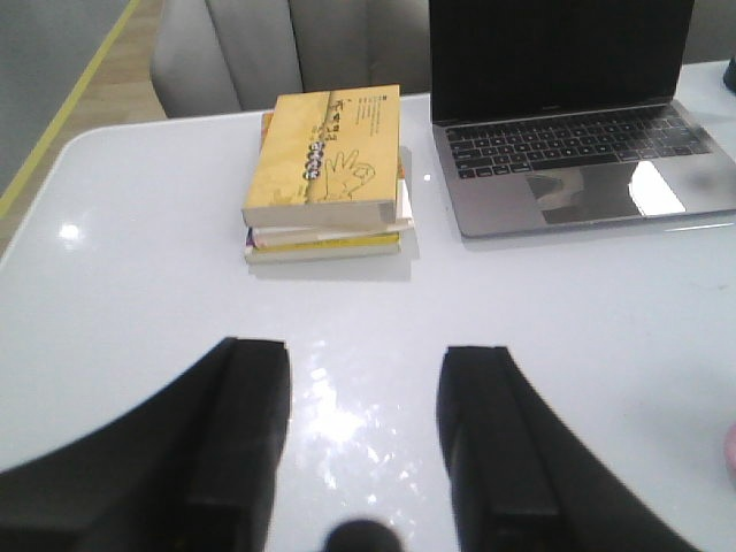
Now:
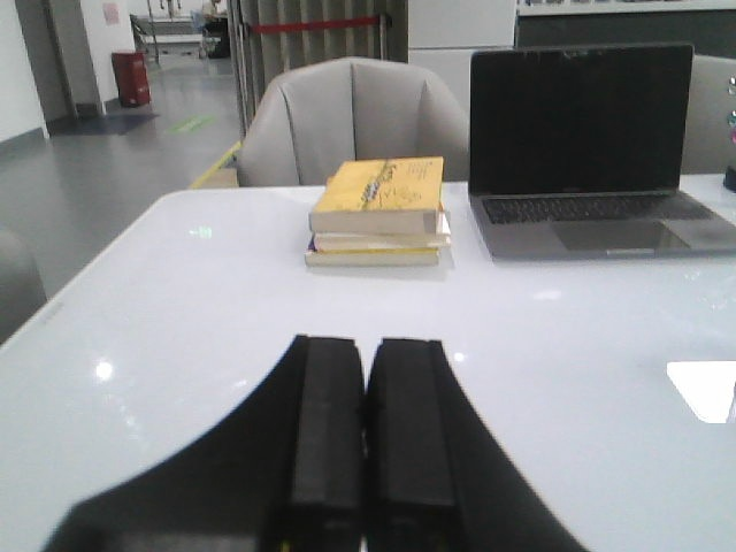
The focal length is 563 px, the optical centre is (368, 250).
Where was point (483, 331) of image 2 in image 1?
hidden
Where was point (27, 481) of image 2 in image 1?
out of view
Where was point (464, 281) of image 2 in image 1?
[430, 278]
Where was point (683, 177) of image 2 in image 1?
[681, 75]
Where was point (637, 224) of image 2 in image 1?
[627, 169]
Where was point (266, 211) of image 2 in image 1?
[193, 162]
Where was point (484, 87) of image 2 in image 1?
out of view
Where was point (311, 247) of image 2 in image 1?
[249, 242]
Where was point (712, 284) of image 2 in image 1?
[708, 267]
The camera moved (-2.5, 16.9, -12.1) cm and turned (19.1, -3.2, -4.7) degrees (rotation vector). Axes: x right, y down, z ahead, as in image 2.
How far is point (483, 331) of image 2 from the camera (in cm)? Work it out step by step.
Match in image 1: hidden, so can't triangulate
Estimated depth ≈ 51.3 cm
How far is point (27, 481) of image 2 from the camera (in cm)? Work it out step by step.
Match in image 1: out of view, so can't triangulate
Estimated depth ≈ 37.1 cm
